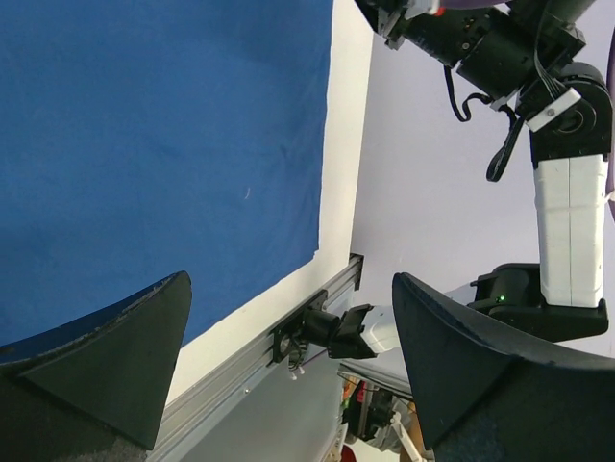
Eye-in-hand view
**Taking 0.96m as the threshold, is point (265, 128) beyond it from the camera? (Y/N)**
N

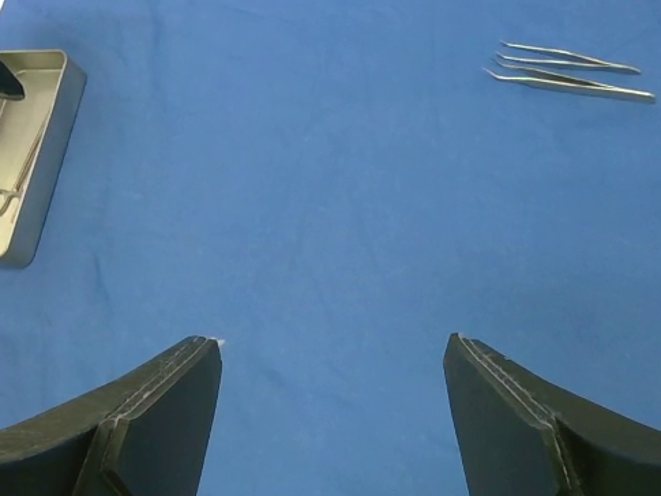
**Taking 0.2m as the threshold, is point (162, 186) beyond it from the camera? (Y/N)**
Y

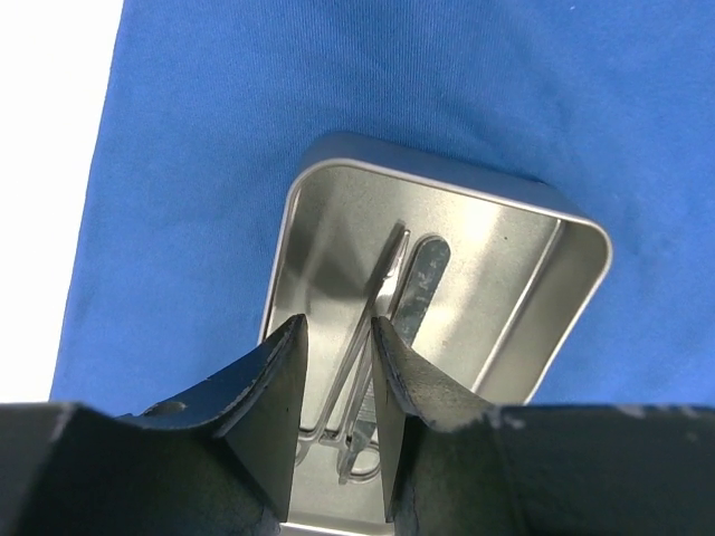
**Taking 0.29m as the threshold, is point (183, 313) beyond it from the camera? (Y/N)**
N

